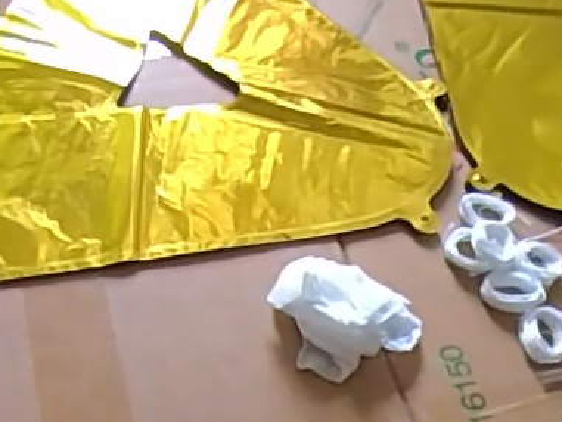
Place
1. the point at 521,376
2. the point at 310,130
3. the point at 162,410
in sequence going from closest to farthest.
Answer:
the point at 162,410 → the point at 521,376 → the point at 310,130

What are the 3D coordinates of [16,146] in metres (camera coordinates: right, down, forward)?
(-0.151, -0.037, 0.463)

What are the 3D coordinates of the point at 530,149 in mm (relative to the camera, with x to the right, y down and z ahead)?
(147, -37, 536)

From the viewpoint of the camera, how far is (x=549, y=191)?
51.8 centimetres

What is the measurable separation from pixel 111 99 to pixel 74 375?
0.580ft

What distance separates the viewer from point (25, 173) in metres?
0.454

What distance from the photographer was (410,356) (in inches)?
16.95

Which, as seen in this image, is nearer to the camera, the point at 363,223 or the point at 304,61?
the point at 363,223

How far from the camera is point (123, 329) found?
0.409 metres

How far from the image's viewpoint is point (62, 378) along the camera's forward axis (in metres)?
0.386

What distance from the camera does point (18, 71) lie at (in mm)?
495

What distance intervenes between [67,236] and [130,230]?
0.034 metres

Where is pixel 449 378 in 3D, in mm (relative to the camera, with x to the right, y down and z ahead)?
(81, 82, 433)

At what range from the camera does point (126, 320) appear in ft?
1.351

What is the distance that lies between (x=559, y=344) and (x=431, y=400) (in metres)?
0.076

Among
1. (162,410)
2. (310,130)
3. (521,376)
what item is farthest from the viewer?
(310,130)

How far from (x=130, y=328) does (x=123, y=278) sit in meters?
0.029

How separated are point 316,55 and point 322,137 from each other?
0.075 metres

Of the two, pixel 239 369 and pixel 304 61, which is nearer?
pixel 239 369

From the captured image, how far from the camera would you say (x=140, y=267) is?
431 millimetres

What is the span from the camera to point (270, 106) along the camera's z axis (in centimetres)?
51.3

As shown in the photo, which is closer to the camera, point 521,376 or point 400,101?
point 521,376

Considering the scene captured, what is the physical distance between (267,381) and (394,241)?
116 millimetres
